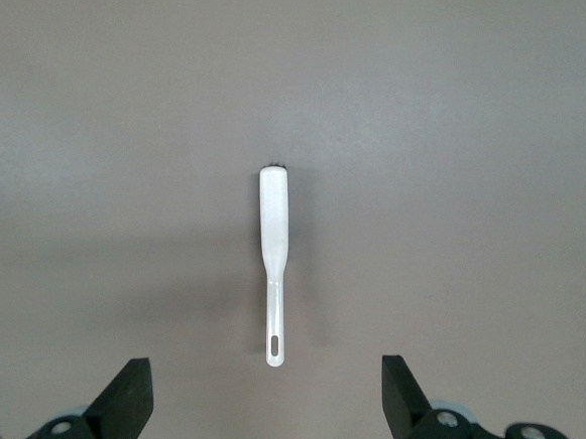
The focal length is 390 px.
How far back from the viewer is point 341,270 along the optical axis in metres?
0.607

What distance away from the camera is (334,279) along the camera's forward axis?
608mm

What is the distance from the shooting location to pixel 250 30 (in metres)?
0.560

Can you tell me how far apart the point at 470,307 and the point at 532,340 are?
11.7 centimetres

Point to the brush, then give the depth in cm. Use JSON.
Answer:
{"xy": [273, 261], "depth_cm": 55.2}

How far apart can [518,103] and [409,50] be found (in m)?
0.180

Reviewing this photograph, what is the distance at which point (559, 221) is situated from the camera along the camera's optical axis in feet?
1.947

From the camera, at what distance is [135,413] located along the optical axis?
134 mm

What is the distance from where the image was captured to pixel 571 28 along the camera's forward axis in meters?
0.557

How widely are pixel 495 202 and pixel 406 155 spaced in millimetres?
155

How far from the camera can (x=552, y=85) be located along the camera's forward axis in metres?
0.568

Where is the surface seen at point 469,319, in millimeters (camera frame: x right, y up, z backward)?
(280, -159, -615)

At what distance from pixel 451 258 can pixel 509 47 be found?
32.0 cm

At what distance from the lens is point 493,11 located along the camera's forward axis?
555mm

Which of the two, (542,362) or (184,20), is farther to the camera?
(542,362)

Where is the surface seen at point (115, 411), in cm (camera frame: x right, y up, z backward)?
(-5.5, -5.9, -11.9)

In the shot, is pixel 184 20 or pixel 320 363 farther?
pixel 320 363
